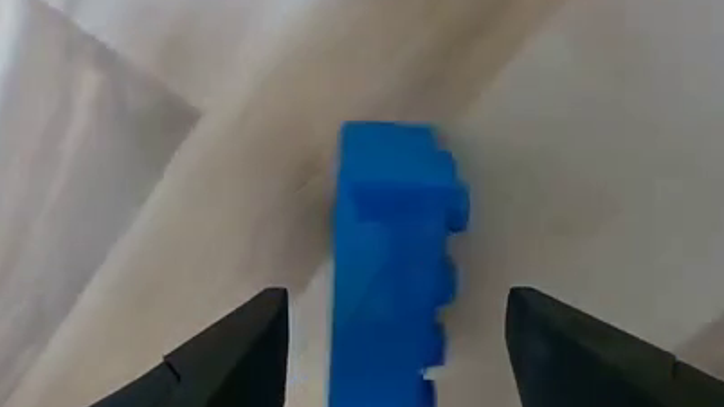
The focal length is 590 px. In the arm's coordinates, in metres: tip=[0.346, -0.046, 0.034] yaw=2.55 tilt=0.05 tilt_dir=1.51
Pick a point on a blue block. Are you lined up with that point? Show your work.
Blue block: at (389, 287)
Spot straight below the gripper: (396, 321)
Gap right in the picture ≈ -0.002 m
Gap up in the picture ≈ 0.008 m
Picture right, in the arm's axes = (cos(yaw), sin(yaw)) = (cos(2.55), sin(2.55)) = (-0.830, 0.558)
Picture up, in the arm's axes = (-sin(yaw), cos(yaw)) = (-0.558, -0.830)
Move = gap right × picture right + gap up × picture up = -0.002 × (-0.830, 0.558) + 0.008 × (-0.558, -0.830) = (-0.003, -0.008) m
Goal = tip + move = (0.346, -0.046) + (-0.003, -0.008) = (0.343, -0.054) m
Distance to move = √((-0.003)² + (-0.008)²) = 0.009 m
Lined up (within 0.02 m)? 0.009 < 0.02, so yes
